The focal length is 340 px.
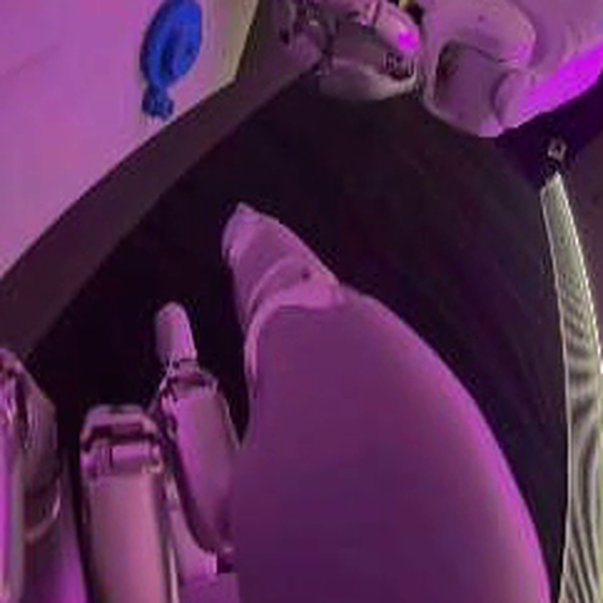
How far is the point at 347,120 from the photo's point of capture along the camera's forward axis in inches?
56.71

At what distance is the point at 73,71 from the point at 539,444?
154.7cm

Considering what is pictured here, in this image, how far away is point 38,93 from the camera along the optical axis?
14.0 cm

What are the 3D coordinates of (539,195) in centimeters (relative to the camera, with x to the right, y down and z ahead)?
(186.8, -73.1, 227.9)

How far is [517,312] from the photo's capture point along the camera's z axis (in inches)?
54.26

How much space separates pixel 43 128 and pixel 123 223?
0.601 feet

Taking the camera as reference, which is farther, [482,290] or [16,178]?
[482,290]

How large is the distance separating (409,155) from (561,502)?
139.5 centimetres

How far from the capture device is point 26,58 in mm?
119

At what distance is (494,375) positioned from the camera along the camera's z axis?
1.137 m

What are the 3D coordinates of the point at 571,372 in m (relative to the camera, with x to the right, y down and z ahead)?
(1.366, 0.224, 1.370)

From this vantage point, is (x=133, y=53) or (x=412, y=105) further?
(x=412, y=105)

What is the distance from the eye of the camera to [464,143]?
192.0 cm

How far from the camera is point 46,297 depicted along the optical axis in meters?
0.250

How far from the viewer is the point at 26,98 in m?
0.132

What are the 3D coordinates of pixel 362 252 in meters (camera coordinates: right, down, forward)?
(0.202, -0.131, 1.108)

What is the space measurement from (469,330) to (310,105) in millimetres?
971

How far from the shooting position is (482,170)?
1.862m

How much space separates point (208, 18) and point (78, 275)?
0.231 m

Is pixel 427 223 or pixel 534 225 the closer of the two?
pixel 427 223

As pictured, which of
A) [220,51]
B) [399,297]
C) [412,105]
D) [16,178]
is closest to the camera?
[16,178]

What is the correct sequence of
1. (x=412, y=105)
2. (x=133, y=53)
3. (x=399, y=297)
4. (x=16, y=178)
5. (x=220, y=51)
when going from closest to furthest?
(x=16, y=178) → (x=133, y=53) → (x=220, y=51) → (x=399, y=297) → (x=412, y=105)

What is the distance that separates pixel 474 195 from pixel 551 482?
1175 millimetres
